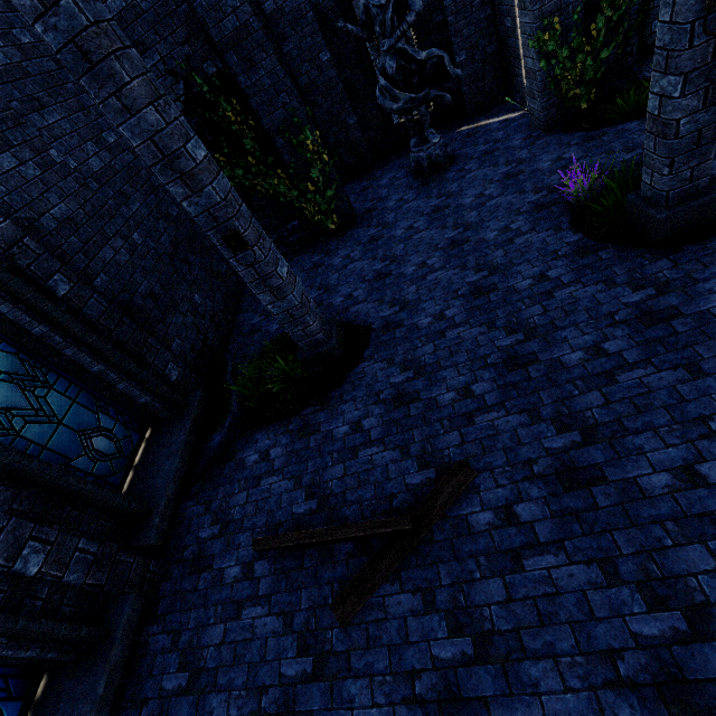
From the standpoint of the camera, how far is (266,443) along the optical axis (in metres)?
5.41

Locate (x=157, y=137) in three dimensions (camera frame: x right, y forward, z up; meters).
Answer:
(-1.95, 3.48, 2.15)

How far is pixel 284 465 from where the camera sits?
196 inches

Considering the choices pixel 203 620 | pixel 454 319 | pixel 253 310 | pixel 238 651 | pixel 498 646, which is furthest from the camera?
pixel 253 310

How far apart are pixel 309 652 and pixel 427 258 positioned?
232 inches

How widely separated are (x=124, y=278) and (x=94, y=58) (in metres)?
3.47

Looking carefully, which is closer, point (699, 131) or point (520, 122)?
point (699, 131)

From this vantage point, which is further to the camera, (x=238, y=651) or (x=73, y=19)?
(x=238, y=651)

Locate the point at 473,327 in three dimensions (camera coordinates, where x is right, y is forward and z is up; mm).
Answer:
(1640, 5070, 436)

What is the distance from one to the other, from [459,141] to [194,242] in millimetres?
7126

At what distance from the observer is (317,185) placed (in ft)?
26.4

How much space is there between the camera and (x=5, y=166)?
4695 millimetres

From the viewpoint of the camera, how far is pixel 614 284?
449 centimetres

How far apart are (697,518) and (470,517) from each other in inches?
68.5

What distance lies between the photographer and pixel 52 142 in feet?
18.0

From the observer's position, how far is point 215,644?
151 inches

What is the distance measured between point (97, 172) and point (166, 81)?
2448mm

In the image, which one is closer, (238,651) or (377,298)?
(238,651)

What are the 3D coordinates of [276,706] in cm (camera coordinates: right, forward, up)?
(-73, 323, -315)

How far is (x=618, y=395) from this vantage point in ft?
12.0

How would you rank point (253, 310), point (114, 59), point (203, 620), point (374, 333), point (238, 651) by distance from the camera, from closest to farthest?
point (114, 59), point (238, 651), point (203, 620), point (374, 333), point (253, 310)

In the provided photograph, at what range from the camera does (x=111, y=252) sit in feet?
19.0

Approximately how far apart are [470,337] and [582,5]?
6474 millimetres
